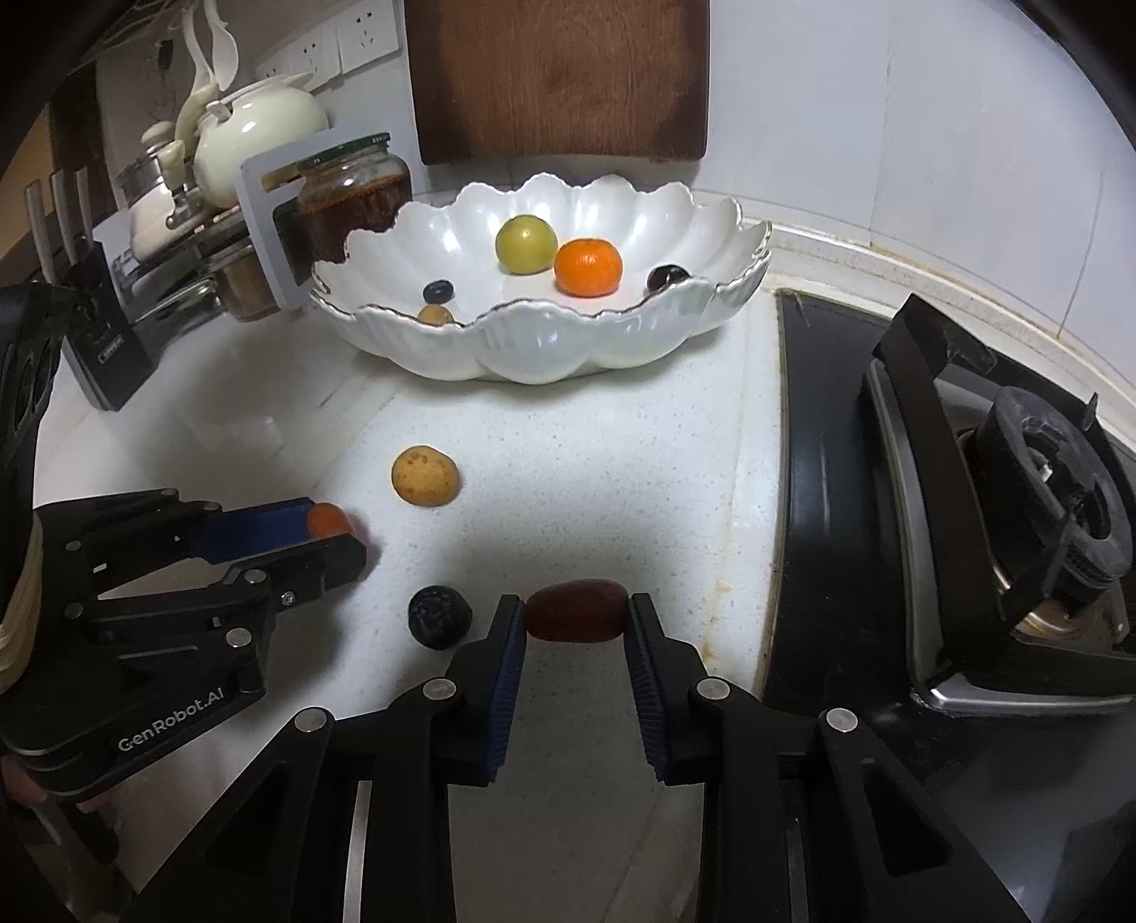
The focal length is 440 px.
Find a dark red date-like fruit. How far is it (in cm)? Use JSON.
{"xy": [577, 608], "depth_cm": 11.8}
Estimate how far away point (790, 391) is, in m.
0.210
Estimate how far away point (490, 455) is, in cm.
19.5
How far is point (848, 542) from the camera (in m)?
0.148
